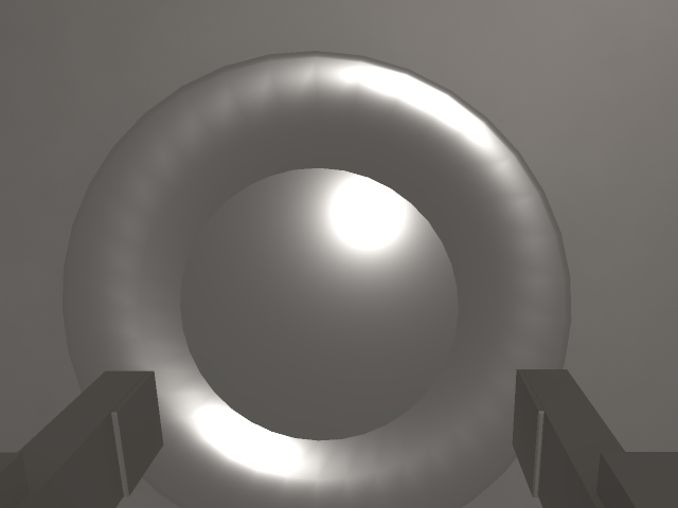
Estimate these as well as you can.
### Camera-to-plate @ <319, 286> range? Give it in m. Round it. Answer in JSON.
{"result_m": 0.27}

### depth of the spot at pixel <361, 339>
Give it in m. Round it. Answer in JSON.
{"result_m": 0.28}

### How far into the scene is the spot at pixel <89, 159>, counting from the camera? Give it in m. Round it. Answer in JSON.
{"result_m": 0.28}

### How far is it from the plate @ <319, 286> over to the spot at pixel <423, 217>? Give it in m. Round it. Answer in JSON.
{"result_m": 0.06}

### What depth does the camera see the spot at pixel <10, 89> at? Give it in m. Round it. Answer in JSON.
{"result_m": 0.28}

